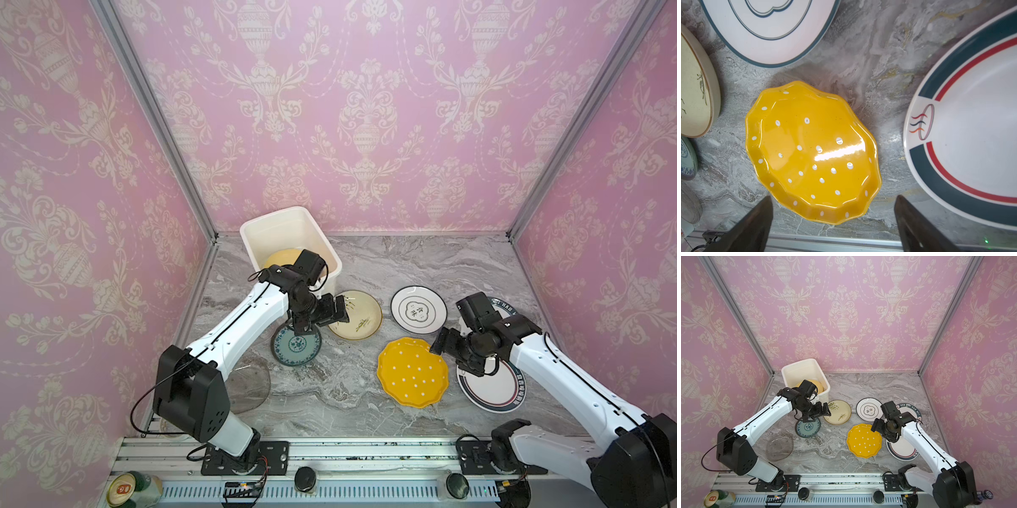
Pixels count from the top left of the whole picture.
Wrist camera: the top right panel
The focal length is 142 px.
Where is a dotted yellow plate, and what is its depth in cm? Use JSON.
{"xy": [813, 152], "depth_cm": 19.7}
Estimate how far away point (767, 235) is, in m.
0.089
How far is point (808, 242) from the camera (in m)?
0.291
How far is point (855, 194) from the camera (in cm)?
19.6
